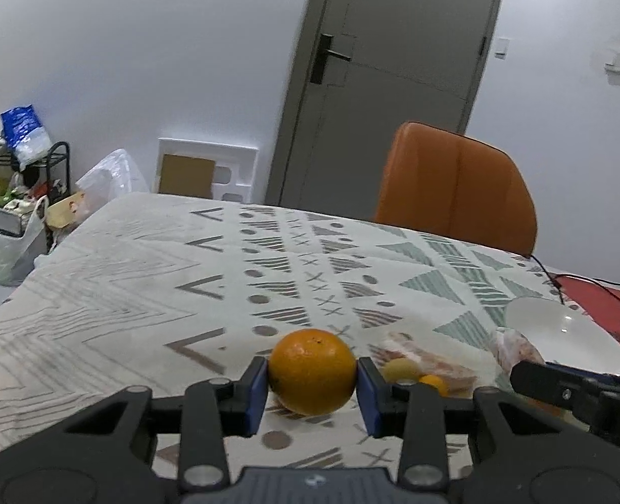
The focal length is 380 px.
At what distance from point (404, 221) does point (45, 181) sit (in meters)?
1.662

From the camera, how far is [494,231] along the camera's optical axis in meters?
0.880

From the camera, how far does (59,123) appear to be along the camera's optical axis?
144.9 cm

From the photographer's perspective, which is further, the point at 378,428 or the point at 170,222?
the point at 170,222

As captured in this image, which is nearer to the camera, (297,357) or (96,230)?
(297,357)

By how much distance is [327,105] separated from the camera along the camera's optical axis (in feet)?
5.315

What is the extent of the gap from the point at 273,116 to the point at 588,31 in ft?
4.529

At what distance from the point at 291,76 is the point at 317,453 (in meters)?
1.610

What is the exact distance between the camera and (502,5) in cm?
139.7

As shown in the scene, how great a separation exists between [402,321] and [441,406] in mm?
269

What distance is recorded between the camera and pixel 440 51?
1541 millimetres

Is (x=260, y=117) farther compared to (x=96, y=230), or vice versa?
(x=260, y=117)

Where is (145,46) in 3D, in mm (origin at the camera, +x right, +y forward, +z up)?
(-725, 1376, 922)

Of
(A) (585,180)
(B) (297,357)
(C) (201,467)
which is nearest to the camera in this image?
(C) (201,467)

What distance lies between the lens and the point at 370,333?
0.318 m

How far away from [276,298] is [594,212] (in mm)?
1127

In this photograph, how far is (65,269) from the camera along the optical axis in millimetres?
303

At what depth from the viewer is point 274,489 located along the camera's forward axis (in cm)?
5.4

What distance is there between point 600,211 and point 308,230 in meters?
1.011

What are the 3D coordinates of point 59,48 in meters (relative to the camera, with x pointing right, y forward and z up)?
(-1.172, 1.280, 0.980)

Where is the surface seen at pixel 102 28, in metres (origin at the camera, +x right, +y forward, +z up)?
(-0.935, 1.288, 1.031)

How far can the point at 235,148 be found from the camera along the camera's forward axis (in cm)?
163.6

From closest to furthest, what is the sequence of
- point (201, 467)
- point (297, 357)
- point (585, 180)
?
point (201, 467) < point (297, 357) < point (585, 180)
